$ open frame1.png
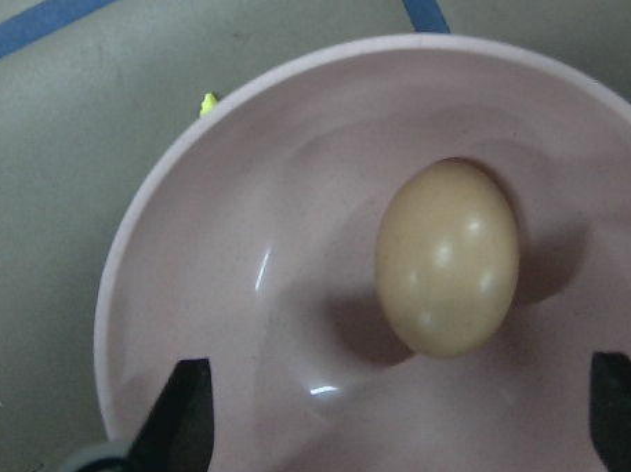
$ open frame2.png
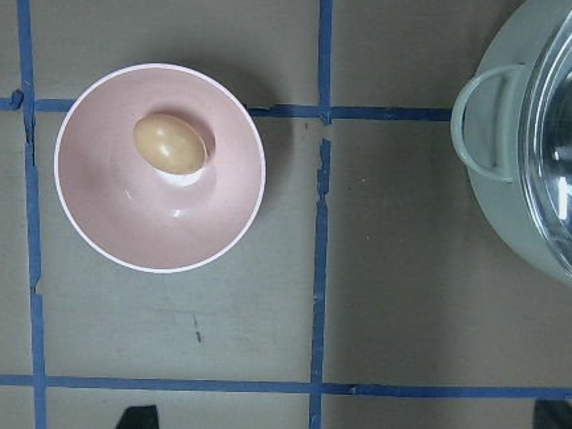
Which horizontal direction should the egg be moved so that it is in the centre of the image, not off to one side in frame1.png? left
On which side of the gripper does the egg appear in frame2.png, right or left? left
